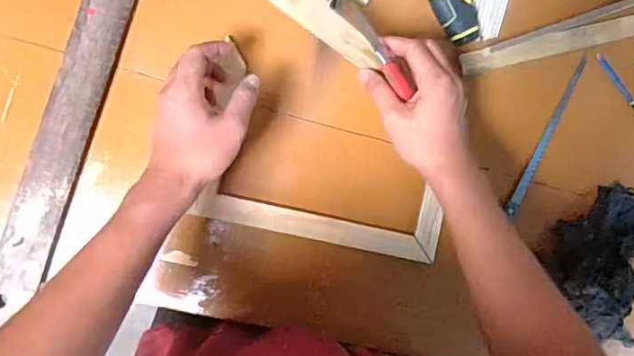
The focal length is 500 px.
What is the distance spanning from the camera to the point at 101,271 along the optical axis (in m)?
0.421

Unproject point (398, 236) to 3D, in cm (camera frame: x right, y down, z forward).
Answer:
(10.3, 7.1, 61.3)

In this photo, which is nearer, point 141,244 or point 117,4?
point 141,244

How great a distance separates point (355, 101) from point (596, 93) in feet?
1.043

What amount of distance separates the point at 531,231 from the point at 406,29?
11.67 inches

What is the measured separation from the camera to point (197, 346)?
0.585m

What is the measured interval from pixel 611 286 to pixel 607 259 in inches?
1.29

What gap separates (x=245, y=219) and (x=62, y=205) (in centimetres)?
19.3

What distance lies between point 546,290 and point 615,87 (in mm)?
348

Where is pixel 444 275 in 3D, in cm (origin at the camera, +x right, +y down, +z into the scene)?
(15.8, 11.8, 60.6)

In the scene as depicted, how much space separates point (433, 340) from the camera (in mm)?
610

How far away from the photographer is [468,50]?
58.6cm

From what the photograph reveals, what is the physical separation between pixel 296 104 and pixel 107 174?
22.6 cm

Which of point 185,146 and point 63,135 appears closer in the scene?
point 185,146

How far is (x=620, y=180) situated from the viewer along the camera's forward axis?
61.3 cm

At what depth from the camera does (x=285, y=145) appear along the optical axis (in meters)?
0.603

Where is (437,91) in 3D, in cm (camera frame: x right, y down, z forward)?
(11.6, -8.3, 46.3)

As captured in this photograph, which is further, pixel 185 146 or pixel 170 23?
pixel 170 23

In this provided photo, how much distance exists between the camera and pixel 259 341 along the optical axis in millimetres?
588

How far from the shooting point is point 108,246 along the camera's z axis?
1.406 feet

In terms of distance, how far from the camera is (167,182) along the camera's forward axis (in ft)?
1.524
